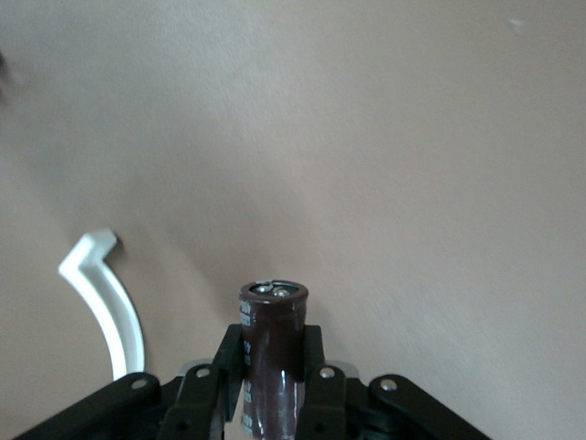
(1) How far back from the lens is the dark brown cylindrical electrolytic capacitor at pixel (273, 313)?
A. 66 mm
B. 140 mm
Solution: B.
(2) What depth does the camera see pixel (373, 82) at?
A. 337 mm
B. 205 mm
C. 125 mm
D. 76 mm
Solution: B.
(3) Work out how far pixel (416, 32) is from the camera's viewpoint.
A. 203 mm
B. 434 mm
C. 95 mm
D. 929 mm
Solution: A.
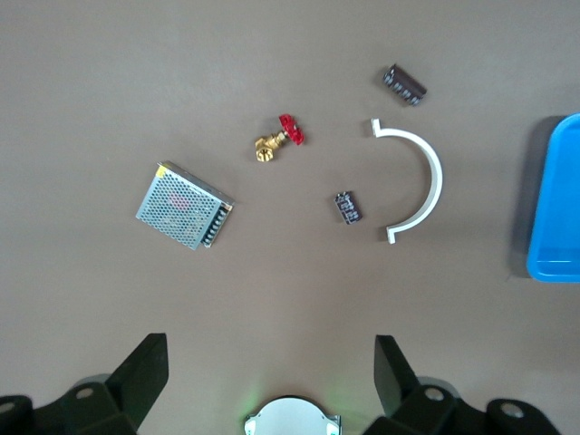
(4) How far back from the lens is the dark cylindrical electrolytic capacitor at pixel (405, 83)?
A. 353 mm
B. 496 mm
C. 251 mm
D. 179 mm
Solution: B.
(5) What depth does the camera see pixel (207, 261) at?
A. 958 mm
B. 618 mm
C. 1485 mm
Solution: B.
(6) Work out how far pixel (222, 369) is from the camera's viewpoint.
A. 681 mm
B. 1005 mm
Solution: A.
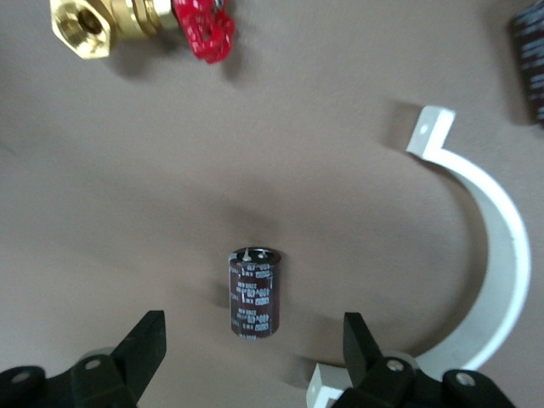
(7) How far back from the lens is the electrolytic capacitor at pixel (255, 293)?
A. 387 mm
B. 562 mm
C. 184 mm
D. 267 mm
Solution: C.
(8) What depth does the camera see pixel (477, 127) at?
A. 183 mm
B. 59 mm
C. 104 mm
D. 320 mm
Solution: A.
(9) Work out how far pixel (405, 93) is from the camera's viewpoint.
A. 179 mm
B. 110 mm
C. 68 mm
Solution: A.
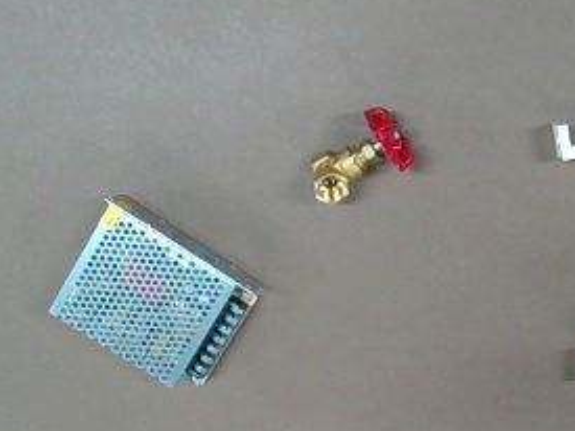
(10) How far back from the lens is pixel (47, 53)?
A. 160 mm
B. 407 mm
C. 255 mm
D. 651 mm
Solution: D.
(11) What depth does the camera see pixel (84, 360) at?
A. 181 mm
B. 280 mm
C. 672 mm
D. 434 mm
Solution: C.
(12) Work out how far pixel (507, 287) is from the camera's viewpoint.
A. 611 mm
B. 299 mm
Solution: A.
